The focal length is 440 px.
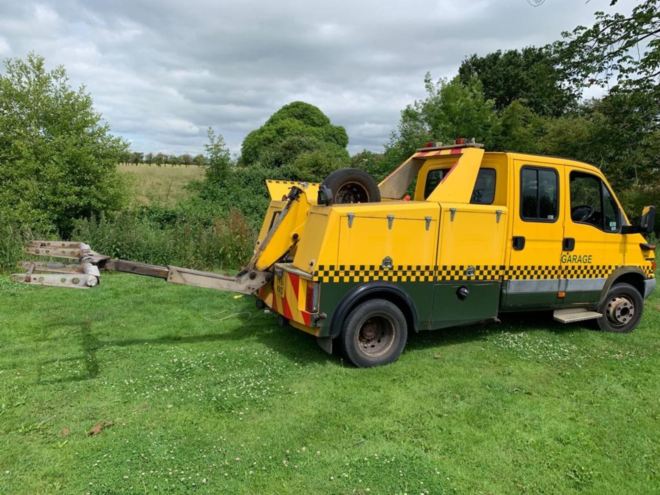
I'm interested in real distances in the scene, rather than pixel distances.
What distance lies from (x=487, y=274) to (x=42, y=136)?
1220cm

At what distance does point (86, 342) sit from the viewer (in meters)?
5.51

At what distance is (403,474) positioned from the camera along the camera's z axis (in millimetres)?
3125

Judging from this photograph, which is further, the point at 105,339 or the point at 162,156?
the point at 162,156

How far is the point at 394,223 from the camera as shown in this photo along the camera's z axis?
15.8ft

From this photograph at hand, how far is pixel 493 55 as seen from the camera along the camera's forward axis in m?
28.9

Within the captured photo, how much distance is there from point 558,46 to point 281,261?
11.9m

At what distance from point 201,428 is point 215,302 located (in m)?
4.08

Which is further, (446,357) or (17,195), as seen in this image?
(17,195)

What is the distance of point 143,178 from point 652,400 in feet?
85.6

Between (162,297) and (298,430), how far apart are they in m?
4.95

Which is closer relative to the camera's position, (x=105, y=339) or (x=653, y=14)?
(x=105, y=339)

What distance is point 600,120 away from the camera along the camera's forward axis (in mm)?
14188

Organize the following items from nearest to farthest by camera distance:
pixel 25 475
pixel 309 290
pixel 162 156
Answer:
pixel 25 475
pixel 309 290
pixel 162 156

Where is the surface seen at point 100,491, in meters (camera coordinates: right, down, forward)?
(-1.50, 1.60, 2.88)

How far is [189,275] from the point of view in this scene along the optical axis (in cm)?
469

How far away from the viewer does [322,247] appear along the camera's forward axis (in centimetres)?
455

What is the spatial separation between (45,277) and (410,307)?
11.6 ft

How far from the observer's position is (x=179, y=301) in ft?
24.9

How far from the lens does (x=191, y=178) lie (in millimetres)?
25234

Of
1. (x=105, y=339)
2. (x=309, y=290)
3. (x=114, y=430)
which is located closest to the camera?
(x=114, y=430)

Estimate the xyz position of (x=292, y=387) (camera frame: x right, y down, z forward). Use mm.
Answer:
(-384, 1416, 4453)

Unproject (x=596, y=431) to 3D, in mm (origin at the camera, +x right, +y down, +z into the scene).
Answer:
(2313, 1592, 3816)
